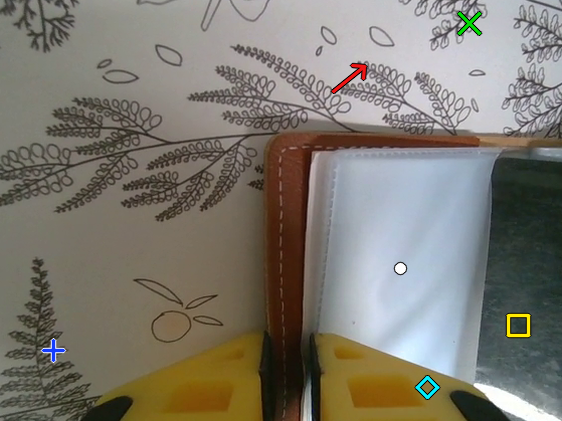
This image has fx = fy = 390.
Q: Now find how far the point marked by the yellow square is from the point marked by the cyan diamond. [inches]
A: About 2.6 inches, straight-line.
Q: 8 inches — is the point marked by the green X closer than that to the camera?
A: Yep
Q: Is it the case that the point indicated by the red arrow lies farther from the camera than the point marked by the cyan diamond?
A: Yep
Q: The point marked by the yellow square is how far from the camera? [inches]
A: Roughly 4.4 inches.
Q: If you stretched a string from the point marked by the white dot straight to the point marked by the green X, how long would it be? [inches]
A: Best guess: 2.5 inches.
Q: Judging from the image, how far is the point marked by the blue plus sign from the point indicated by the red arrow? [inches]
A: Around 3.6 inches.
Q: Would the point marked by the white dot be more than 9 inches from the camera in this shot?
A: Nope
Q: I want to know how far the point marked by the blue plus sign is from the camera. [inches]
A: 3.2 inches from the camera.
